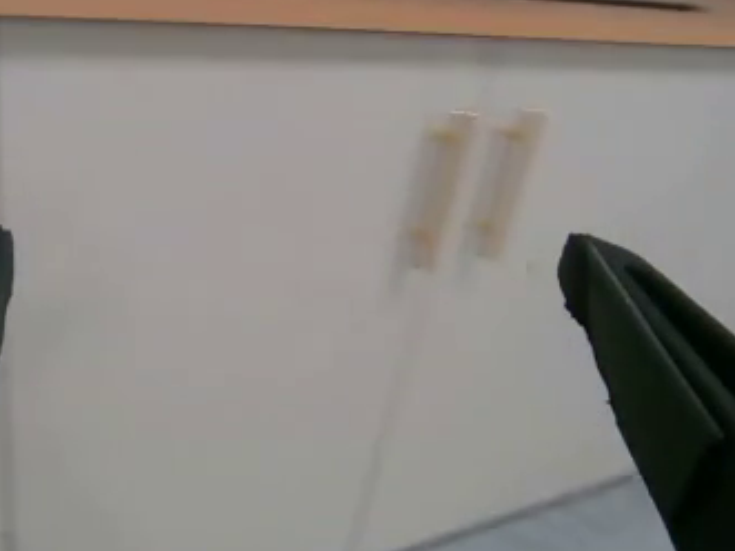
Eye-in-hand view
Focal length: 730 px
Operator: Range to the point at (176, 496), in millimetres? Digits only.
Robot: 683
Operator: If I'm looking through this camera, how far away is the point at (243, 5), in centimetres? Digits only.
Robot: 46.0
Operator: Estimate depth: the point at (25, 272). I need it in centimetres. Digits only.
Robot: 47.4
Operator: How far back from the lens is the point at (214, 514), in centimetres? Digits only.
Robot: 72.9
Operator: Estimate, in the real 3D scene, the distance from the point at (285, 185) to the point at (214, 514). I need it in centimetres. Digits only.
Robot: 36.9
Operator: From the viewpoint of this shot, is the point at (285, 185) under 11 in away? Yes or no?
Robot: No.
